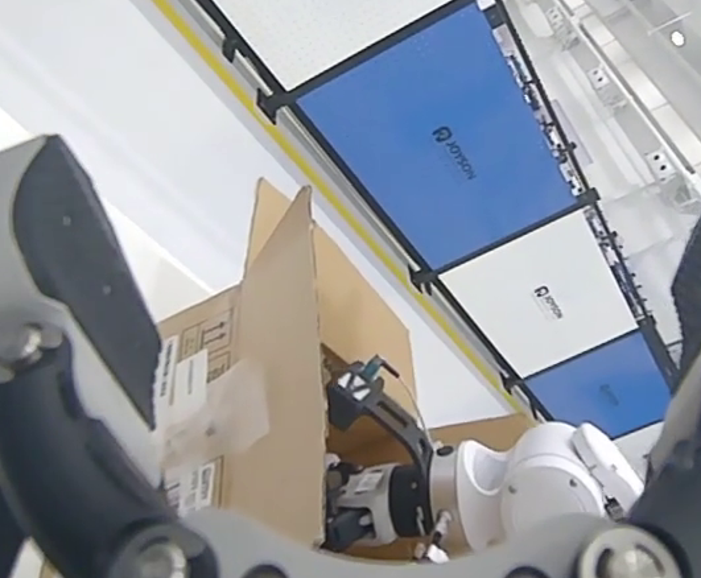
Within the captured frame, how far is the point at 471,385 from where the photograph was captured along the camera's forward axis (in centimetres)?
419.1

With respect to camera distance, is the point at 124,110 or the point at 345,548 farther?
the point at 124,110

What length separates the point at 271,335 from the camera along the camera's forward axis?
410 millimetres

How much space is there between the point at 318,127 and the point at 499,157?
38.31 inches

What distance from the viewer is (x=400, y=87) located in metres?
2.85

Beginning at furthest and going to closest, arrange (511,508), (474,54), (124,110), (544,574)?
(474,54)
(124,110)
(511,508)
(544,574)

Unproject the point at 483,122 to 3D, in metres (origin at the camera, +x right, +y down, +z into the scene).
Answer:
(0.670, -0.826, 3.042)

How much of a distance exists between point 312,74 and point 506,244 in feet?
5.50

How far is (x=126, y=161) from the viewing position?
1862 millimetres

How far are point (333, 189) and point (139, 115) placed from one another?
4.636 ft

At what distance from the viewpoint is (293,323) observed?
15.32 inches

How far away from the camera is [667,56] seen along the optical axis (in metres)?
7.03

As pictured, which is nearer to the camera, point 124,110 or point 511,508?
point 511,508

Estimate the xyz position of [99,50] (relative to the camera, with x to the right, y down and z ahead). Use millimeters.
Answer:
(-801, -746, 1924)

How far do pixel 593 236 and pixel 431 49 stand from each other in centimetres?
174.3

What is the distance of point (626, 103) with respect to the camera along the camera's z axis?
6.92 m

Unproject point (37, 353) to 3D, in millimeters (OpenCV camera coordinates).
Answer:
(-37, 7, 80)

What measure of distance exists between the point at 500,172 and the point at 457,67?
73.8 cm

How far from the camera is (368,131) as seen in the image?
10.010 feet

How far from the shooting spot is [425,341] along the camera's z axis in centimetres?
367.4

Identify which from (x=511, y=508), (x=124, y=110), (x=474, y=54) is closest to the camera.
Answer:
(x=511, y=508)

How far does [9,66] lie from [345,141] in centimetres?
177.5

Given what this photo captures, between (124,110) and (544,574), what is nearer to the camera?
(544,574)
